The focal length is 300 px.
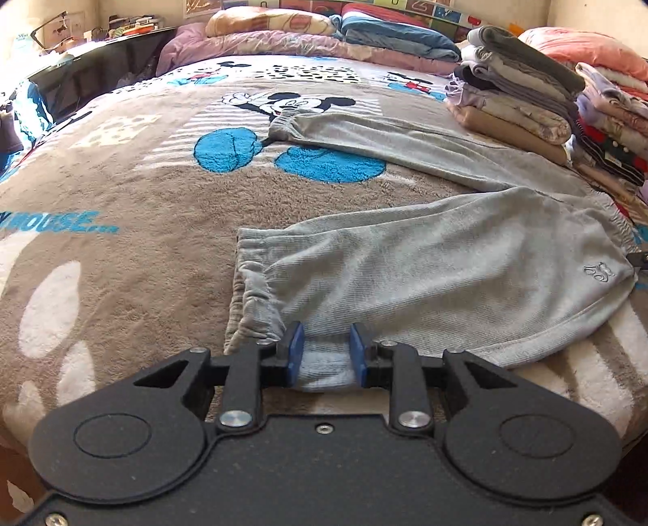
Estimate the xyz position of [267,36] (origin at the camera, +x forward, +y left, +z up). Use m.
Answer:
(1.033, 0.256, 0.983)

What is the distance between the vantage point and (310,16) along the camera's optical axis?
1.06 m

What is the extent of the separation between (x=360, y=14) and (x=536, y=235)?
1398mm

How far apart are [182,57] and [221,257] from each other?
1408mm

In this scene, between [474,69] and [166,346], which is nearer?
[166,346]

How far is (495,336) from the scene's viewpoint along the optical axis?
0.16m

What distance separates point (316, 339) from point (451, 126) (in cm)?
48.4

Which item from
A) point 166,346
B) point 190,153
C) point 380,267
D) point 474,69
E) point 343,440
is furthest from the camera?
point 474,69

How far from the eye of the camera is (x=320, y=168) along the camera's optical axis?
0.28 m

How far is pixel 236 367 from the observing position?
3.25 inches

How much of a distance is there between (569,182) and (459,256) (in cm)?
30.5

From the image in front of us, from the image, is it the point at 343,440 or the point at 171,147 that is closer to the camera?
the point at 343,440

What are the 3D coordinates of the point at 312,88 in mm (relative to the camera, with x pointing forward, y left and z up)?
(564, 27, 363)

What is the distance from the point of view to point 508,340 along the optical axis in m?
0.16

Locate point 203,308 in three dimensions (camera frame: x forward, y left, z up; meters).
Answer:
(0.165, 0.071, -0.028)

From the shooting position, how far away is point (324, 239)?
191mm

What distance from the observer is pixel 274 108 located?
1.432 ft

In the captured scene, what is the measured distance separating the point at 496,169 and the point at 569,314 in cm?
22.9

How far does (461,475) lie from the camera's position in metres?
0.04

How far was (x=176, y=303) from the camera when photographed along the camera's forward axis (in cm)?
16.4

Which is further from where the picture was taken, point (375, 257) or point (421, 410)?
point (375, 257)

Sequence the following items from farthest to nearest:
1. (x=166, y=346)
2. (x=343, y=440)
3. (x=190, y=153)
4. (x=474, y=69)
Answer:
1. (x=474, y=69)
2. (x=190, y=153)
3. (x=166, y=346)
4. (x=343, y=440)

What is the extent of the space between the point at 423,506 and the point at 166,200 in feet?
0.88
